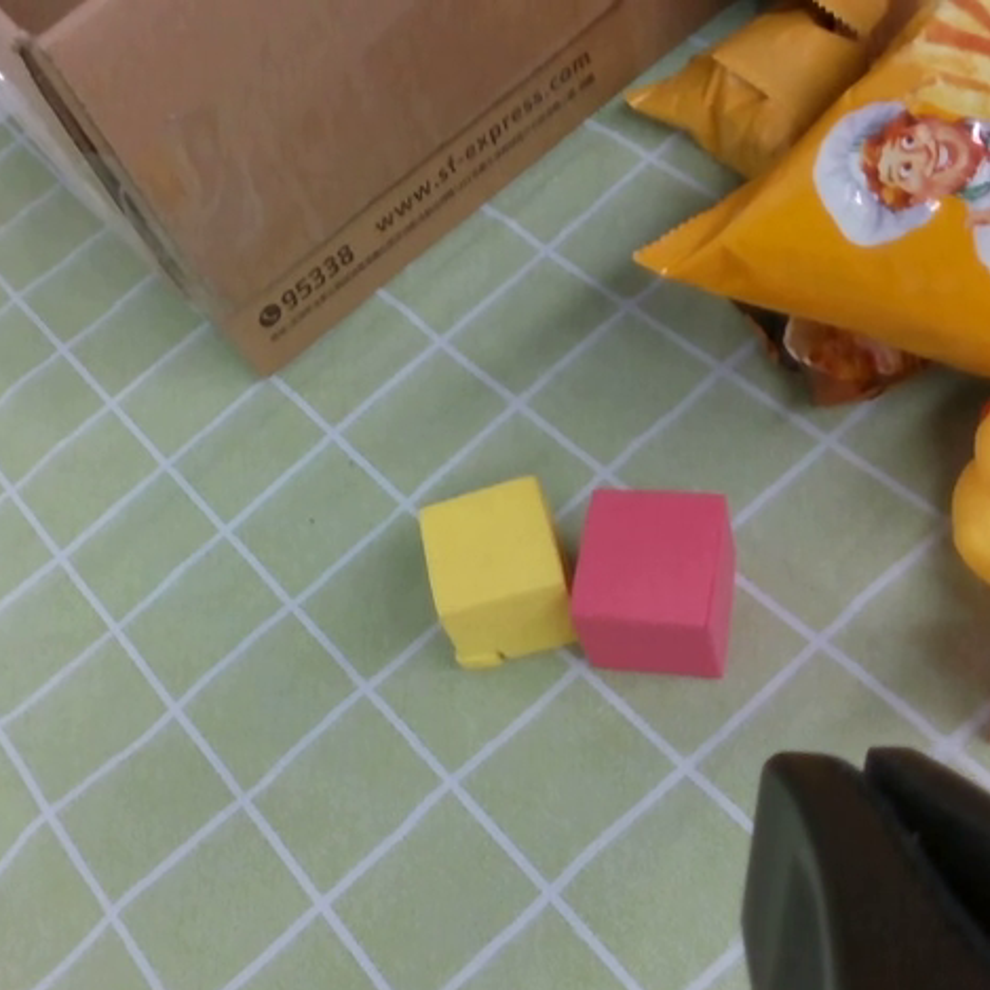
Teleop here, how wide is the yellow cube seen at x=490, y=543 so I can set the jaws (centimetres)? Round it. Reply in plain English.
The yellow cube seen at x=490, y=543 measures 3 centimetres across.

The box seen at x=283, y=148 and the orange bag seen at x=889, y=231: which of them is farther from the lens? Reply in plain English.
Looking at the box seen at x=283, y=148 and the orange bag seen at x=889, y=231, the one further back is the box.

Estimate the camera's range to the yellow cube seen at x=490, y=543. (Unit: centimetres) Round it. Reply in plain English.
Along the camera's viewing axis, the yellow cube seen at x=490, y=543 is 35 centimetres out.

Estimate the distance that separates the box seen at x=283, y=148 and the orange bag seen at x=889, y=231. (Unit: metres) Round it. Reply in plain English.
The distance separating the box seen at x=283, y=148 and the orange bag seen at x=889, y=231 is roughly 0.17 metres.

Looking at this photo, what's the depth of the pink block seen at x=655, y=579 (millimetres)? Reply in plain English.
Along the camera's viewing axis, the pink block seen at x=655, y=579 is 324 millimetres out.

